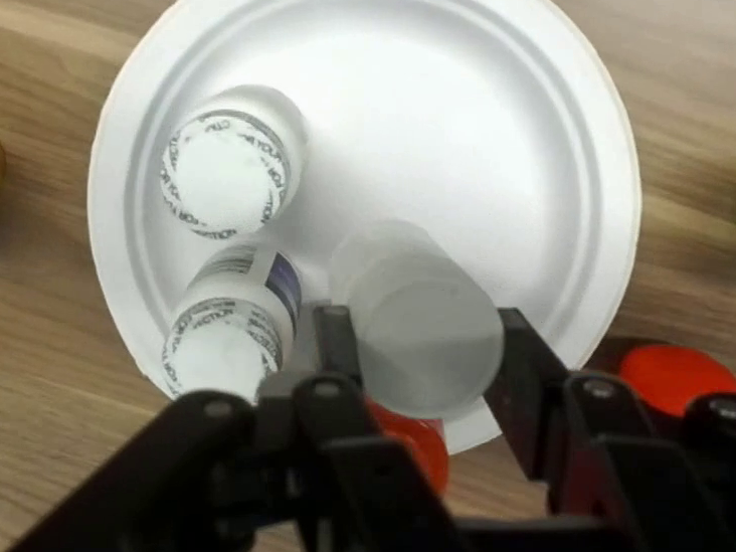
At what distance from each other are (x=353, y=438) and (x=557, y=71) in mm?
212

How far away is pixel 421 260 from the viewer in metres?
0.172

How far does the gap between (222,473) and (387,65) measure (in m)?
0.217

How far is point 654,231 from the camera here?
0.316 meters

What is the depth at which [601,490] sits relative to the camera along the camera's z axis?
4.01 inches

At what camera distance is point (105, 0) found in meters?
0.285

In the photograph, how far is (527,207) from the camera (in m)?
0.312

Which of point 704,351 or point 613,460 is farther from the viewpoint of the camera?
point 704,351

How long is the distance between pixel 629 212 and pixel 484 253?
58mm

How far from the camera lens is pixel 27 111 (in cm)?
29.8

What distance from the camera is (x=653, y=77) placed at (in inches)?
11.74

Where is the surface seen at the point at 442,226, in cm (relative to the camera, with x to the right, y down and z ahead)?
(3.1, -2.1, 31.4)

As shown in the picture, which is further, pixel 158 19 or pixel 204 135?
pixel 158 19

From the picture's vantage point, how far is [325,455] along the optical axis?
4.01 inches

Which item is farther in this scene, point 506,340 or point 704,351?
point 704,351

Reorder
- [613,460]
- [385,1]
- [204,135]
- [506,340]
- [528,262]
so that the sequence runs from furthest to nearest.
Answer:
[528,262]
[385,1]
[204,135]
[506,340]
[613,460]

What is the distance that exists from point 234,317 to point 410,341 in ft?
0.319

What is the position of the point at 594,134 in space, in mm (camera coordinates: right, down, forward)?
(84, -53, 286)

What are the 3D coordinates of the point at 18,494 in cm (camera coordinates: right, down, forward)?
(-17.4, 10.9, 35.4)

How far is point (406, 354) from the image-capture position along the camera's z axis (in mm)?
156

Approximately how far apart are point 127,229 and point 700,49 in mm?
235

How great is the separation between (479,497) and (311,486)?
0.843ft

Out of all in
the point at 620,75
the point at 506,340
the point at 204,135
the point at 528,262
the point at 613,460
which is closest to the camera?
the point at 613,460
